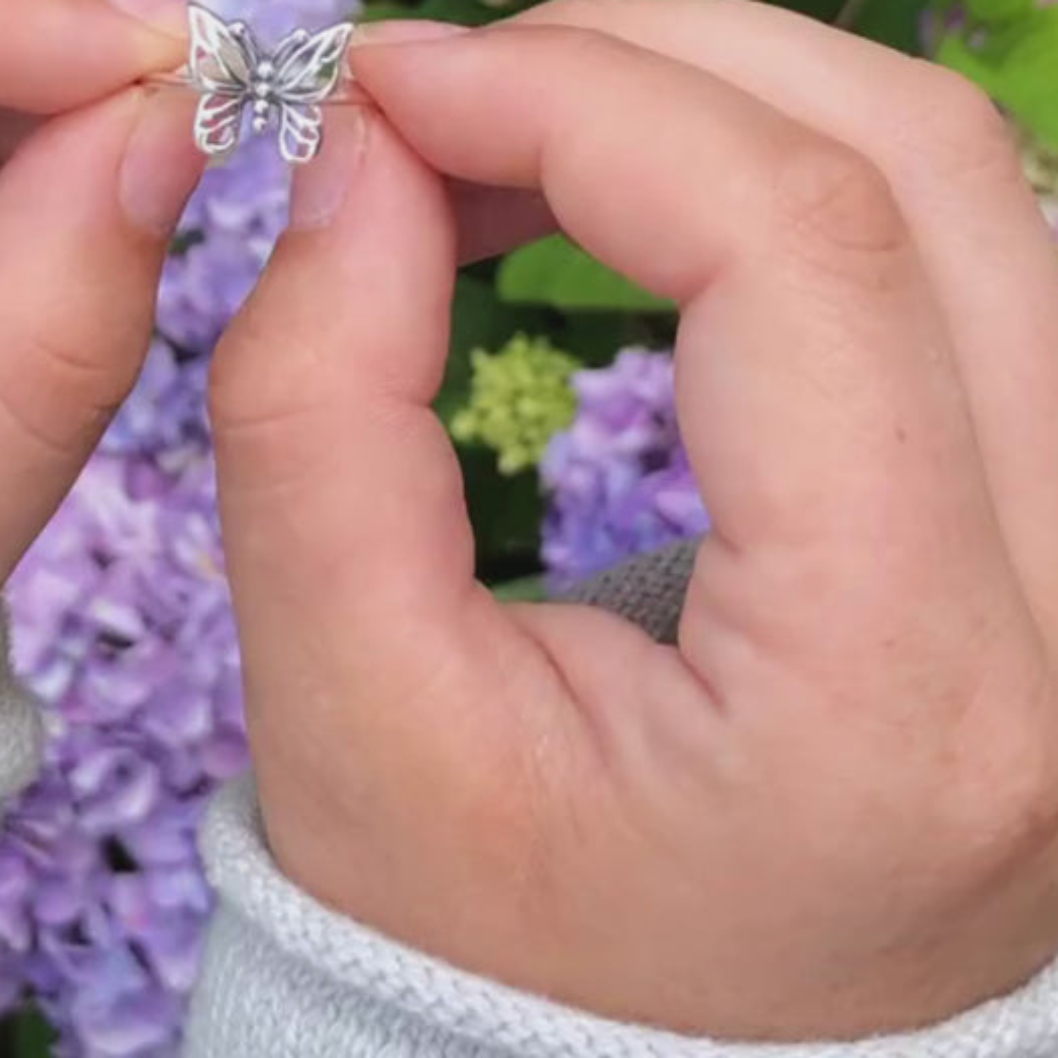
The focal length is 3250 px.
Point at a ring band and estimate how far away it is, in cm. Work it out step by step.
Pixel: (334, 101)
Edge pixels: (140, 81), (372, 97)
Apparent size = √((372 - 140)² + (97 - 81)²) = 233 px
True size ≈ 2.1 cm
Depth = focal length · true size / apparent size = 3250 · 2.1 / 233 = 29.3 cm
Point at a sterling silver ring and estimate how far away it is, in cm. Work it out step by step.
Pixel: (265, 85)
Edge pixels: (148, 79), (366, 95)
Apparent size = √((366 - 148)² + (95 - 79)²) = 219 px
True size ≈ 1.9 cm
Depth = focal length · true size / apparent size = 3250 · 1.9 / 219 = 28.2 cm
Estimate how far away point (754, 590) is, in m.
0.266
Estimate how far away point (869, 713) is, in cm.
26.4
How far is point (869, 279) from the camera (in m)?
0.267
